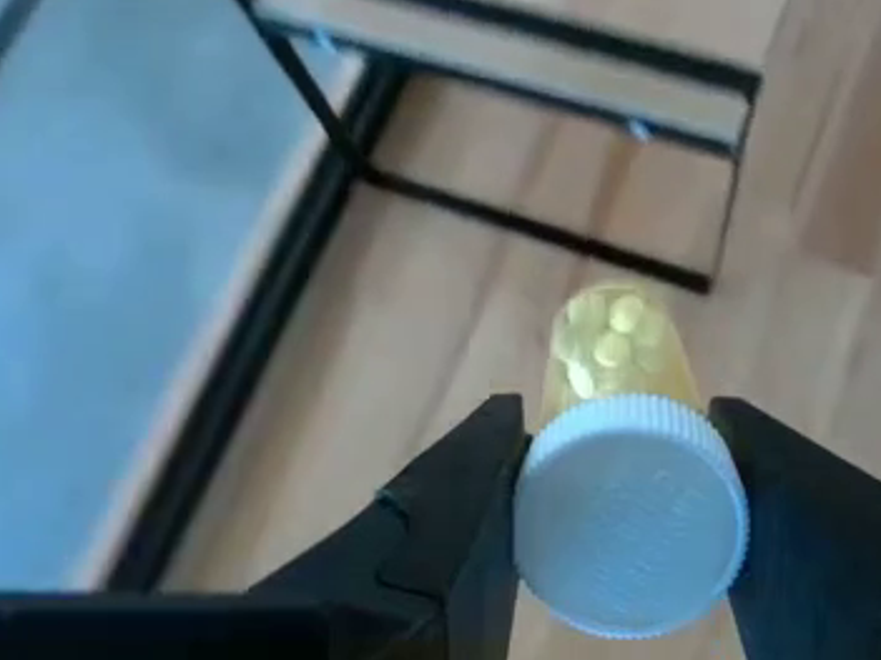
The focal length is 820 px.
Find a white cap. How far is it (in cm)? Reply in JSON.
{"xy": [631, 493], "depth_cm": 8.3}
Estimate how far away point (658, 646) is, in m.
0.36
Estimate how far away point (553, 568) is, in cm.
8.5
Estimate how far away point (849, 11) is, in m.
0.45
